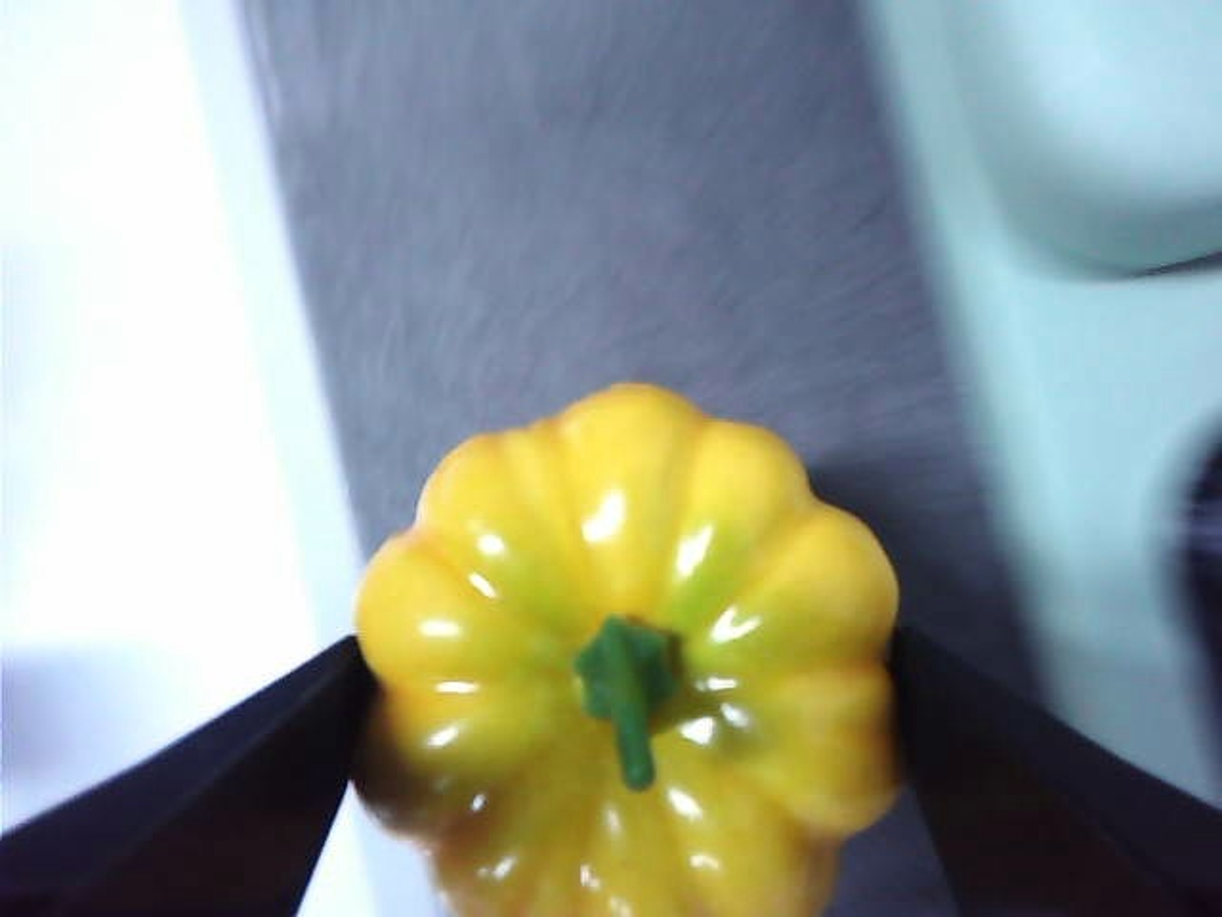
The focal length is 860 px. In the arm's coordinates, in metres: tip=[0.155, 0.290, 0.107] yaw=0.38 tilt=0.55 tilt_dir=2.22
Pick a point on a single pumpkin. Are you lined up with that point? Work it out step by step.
Single pumpkin: at (631, 669)
Spot straight below the gripper: (633, 662)
Gap right in the image ≈ 0.003 m
Gap up in the image ≈ 0.001 m
Image right, in the arm's axes = (cos(yaw), sin(yaw)) = (cos(0.38), sin(0.38)) = (0.929, 0.371)
Image up, in the arm's axes = (-sin(yaw), cos(yaw)) = (-0.371, 0.929)
Move = gap right × image right + gap up × image up = 0.003 × (0.929, 0.371) + 0.001 × (-0.371, 0.929) = (0.002, 0.002) m
Goal = tip + move = (0.155, 0.290) + (0.002, 0.002) = (0.157, 0.292) m
Length of the move = √(0.002² + 0.002²) = 0.003 m
Lined up (within 0.02 m)? 0.003 < 0.02, so yes
